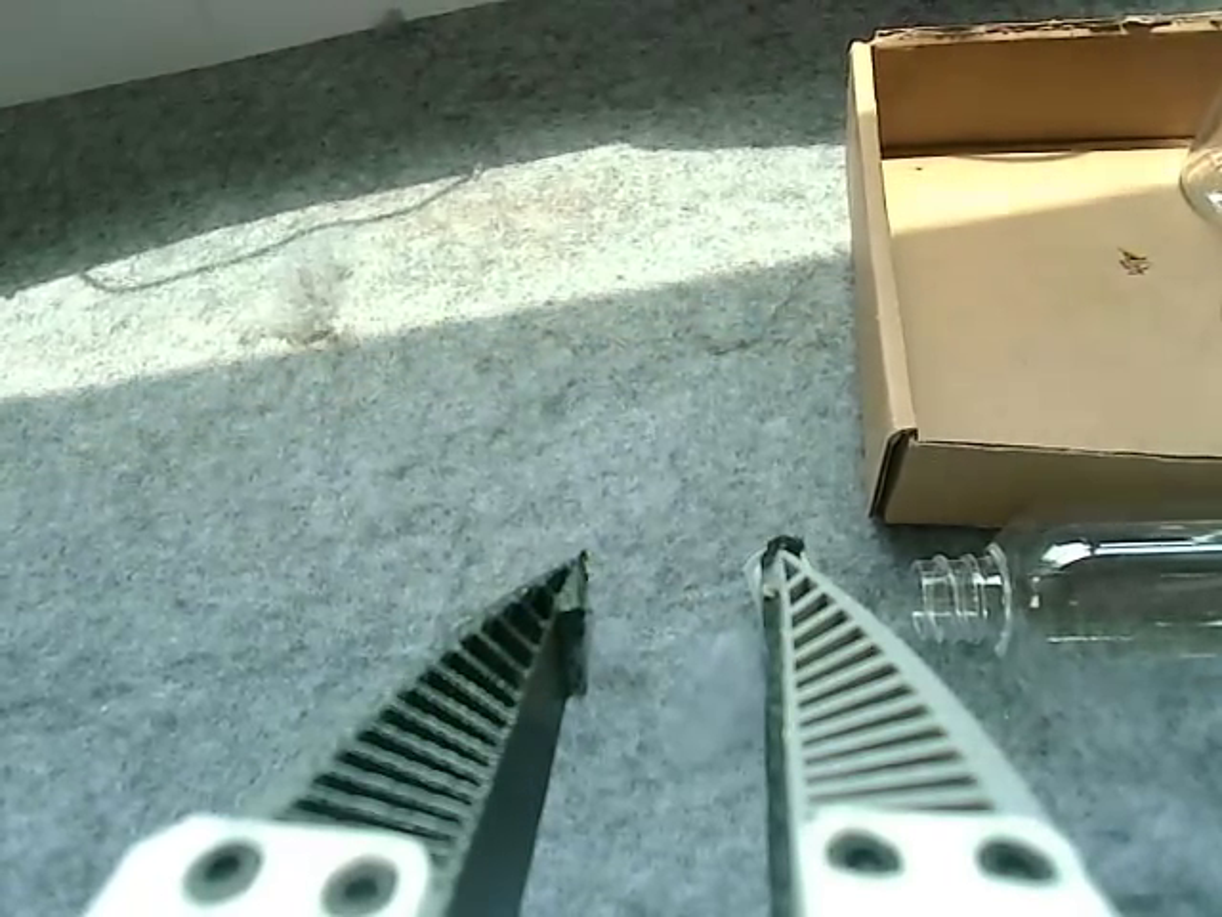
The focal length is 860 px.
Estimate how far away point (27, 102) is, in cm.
38.9
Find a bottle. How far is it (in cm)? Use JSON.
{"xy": [1114, 583], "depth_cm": 18.3}
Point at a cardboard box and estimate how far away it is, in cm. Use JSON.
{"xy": [1037, 266], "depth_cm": 26.2}
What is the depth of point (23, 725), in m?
0.227
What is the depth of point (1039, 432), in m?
0.232
